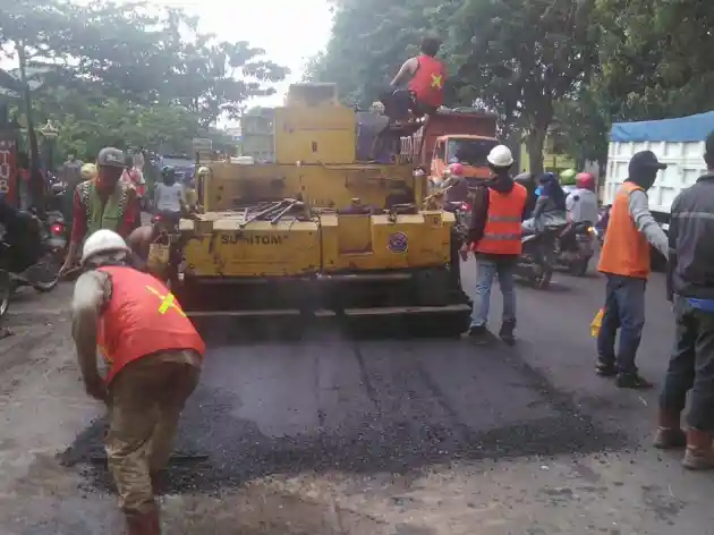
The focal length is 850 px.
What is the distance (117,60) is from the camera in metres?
25.2

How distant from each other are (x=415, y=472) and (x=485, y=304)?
3191 mm

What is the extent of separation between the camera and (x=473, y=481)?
14.5 feet

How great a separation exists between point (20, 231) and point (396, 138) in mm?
4271

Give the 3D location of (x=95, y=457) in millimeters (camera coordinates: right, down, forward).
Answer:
(-1454, 1057, 4715)

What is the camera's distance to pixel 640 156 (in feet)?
19.6

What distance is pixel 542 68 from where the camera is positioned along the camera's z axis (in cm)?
2331

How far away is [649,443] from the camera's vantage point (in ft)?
16.3

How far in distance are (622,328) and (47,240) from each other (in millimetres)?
7372

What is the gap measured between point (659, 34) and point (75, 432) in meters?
11.4

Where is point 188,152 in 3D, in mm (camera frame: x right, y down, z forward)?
(-6476, -4426, 32594)

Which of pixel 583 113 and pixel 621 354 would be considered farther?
pixel 583 113

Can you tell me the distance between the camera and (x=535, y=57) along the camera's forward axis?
890 inches

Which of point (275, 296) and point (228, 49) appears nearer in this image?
point (275, 296)

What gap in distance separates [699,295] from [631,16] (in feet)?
34.6

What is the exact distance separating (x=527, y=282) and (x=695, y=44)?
506 cm

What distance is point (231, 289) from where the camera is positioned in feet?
24.2

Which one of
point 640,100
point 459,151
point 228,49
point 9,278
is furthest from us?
point 228,49

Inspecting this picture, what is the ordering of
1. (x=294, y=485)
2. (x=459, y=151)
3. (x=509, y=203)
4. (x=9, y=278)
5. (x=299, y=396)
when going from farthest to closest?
(x=459, y=151) → (x=9, y=278) → (x=509, y=203) → (x=299, y=396) → (x=294, y=485)

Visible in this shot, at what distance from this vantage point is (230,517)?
13.1 ft

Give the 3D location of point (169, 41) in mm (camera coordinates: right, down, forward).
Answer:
(-6750, -8137, 30484)

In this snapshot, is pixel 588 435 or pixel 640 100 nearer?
pixel 588 435

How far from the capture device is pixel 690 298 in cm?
461
